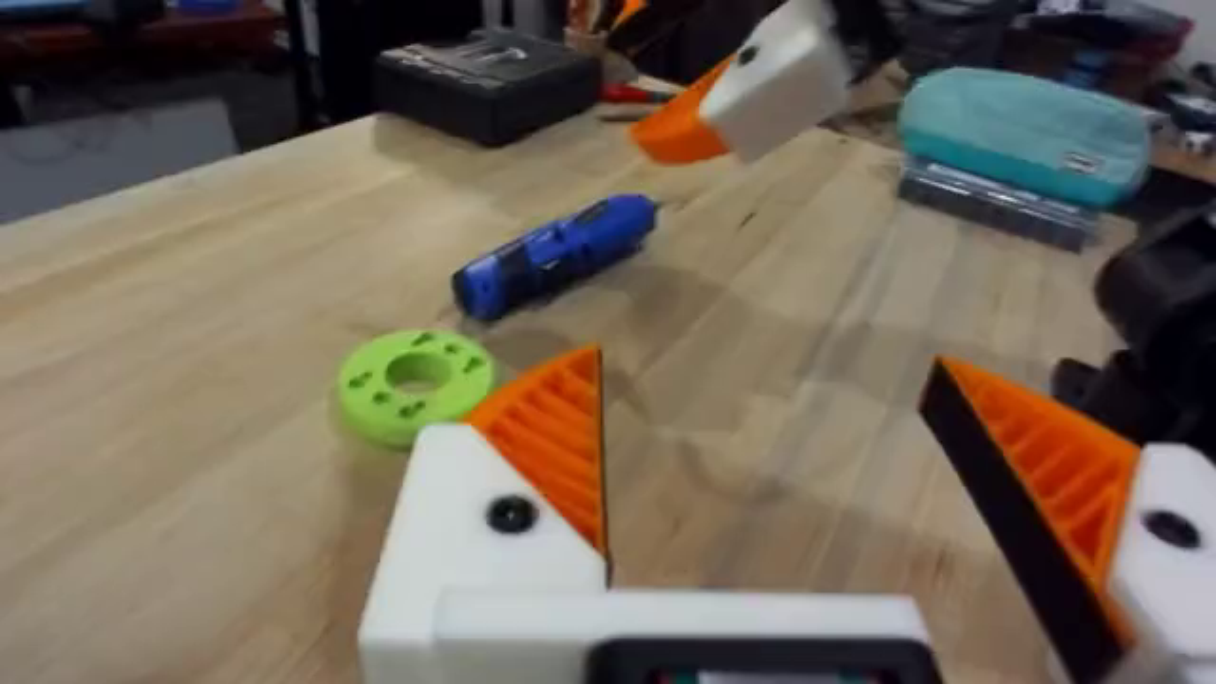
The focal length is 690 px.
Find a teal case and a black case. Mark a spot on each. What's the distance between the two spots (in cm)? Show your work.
Teal case: at (1011, 126), depth: about 71.8 cm
Black case: at (496, 86), depth: about 69.6 cm
Offset in the image plane: about 53.2 cm
Depth offset = 71.8 - 69.6 = 2.2 cm
Total distance = sqrt(offset in the image plane^2 + depth offset^2) = sqrt(53.2^2 + 2.2^2) = 53.2 cm
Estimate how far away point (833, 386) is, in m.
0.471
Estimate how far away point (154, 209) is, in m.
0.545
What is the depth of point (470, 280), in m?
0.462
